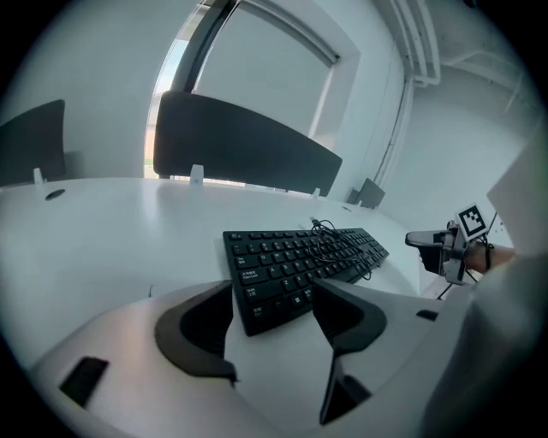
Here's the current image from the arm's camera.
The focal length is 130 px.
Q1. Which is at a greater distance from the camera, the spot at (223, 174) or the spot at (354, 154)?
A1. The spot at (354, 154).

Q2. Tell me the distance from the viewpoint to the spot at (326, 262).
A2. 19 centimetres.

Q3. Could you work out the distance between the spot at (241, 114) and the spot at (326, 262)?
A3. 42 centimetres.

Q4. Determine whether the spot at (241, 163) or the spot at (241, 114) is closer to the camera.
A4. The spot at (241, 114).

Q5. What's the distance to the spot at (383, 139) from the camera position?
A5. 92 centimetres.

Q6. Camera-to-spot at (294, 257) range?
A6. 17 centimetres.

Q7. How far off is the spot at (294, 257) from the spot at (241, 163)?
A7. 34 centimetres.

